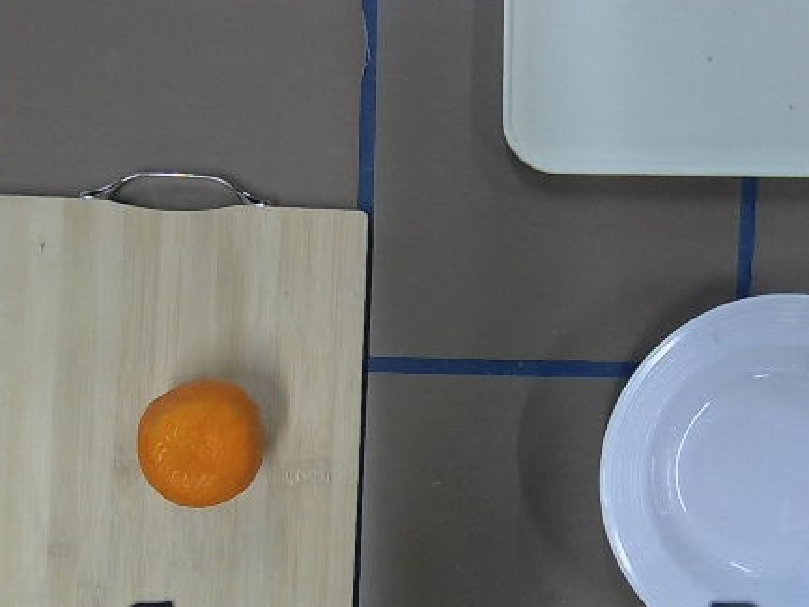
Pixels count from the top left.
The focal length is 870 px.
Operator: open gripper how much for the orange? No need to be exact.
Robot: About 7 cm across.
Operator: Which one is more in the foreground, the plate seen at 774,445 or the orange?
Robot: The orange is closer.
